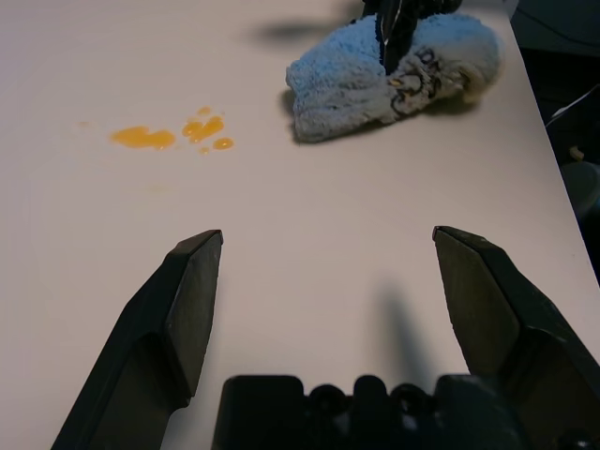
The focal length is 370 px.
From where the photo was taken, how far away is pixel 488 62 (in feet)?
0.770

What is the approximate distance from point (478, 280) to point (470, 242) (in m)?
0.014

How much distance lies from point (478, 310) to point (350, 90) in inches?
6.95

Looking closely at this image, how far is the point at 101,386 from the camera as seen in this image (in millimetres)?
61

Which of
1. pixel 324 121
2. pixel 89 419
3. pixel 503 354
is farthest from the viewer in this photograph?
pixel 324 121

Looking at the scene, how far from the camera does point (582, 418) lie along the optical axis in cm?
6.6

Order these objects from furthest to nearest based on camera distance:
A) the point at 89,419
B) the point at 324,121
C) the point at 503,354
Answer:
the point at 324,121
the point at 503,354
the point at 89,419

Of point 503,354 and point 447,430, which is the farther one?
point 503,354

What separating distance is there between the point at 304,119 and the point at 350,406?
19.6cm

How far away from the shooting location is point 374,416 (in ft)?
0.196

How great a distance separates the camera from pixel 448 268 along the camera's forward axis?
116 millimetres

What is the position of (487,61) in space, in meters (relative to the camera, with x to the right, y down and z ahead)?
(0.119, -0.106, 0.234)

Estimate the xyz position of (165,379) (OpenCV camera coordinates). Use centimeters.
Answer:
(-2.9, 3.2, 7.8)

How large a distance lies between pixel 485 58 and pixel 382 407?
24.4 centimetres

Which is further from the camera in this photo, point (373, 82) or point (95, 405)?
point (373, 82)

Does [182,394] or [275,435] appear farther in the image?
[182,394]

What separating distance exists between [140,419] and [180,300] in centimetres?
2.4

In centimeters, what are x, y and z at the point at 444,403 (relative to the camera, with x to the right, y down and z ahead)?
(2.4, 2.9, 6.1)

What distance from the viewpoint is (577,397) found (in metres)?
0.067

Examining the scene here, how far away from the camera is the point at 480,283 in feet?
0.313

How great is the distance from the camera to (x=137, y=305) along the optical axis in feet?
0.254

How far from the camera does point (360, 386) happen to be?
0.065 meters
